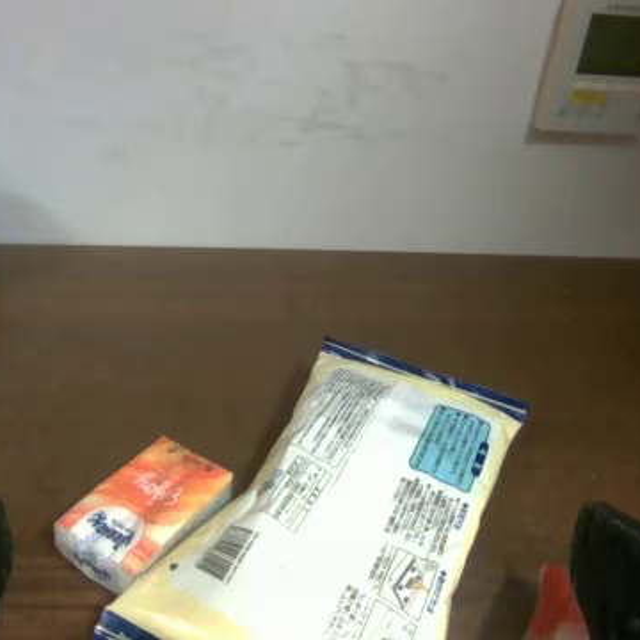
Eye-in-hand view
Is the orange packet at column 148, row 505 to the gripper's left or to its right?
left

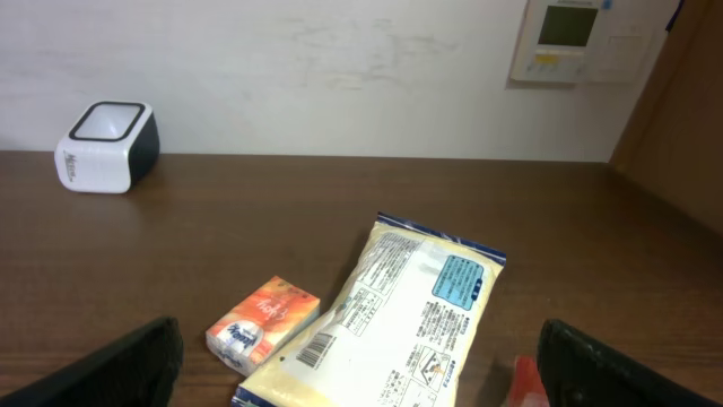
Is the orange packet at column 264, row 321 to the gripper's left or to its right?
left

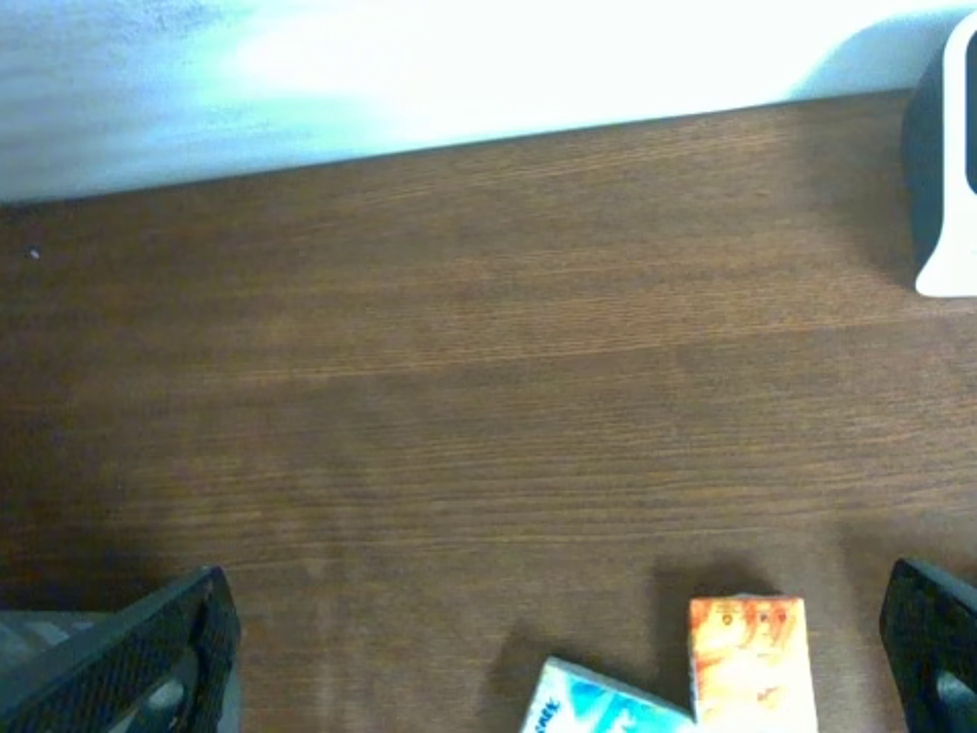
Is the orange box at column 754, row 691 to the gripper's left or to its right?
right

